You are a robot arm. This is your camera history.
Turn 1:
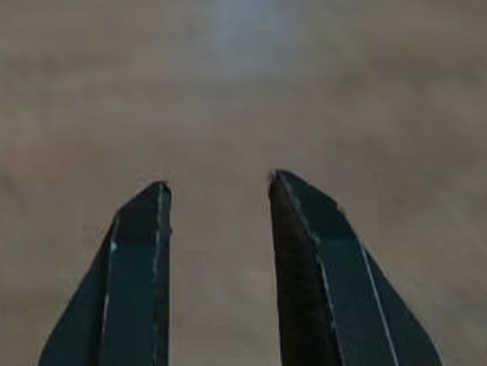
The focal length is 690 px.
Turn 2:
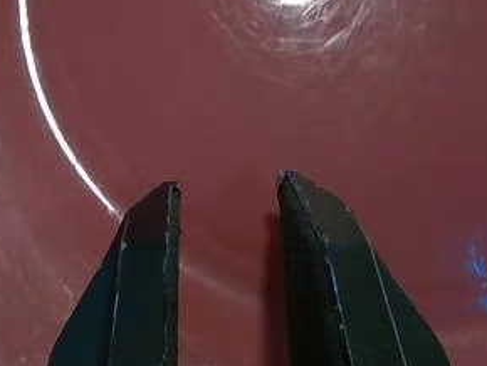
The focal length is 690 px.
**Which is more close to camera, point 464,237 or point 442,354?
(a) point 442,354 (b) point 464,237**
(a)

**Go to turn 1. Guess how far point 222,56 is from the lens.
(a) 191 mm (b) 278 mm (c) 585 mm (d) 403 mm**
(b)

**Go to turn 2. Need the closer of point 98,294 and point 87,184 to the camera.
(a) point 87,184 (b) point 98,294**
(b)

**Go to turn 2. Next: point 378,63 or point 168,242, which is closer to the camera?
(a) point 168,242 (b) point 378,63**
(a)

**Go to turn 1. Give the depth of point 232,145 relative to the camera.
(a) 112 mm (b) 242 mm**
(b)

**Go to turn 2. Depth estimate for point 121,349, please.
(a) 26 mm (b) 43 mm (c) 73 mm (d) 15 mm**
(c)

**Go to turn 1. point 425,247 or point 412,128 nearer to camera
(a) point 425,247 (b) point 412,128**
(a)

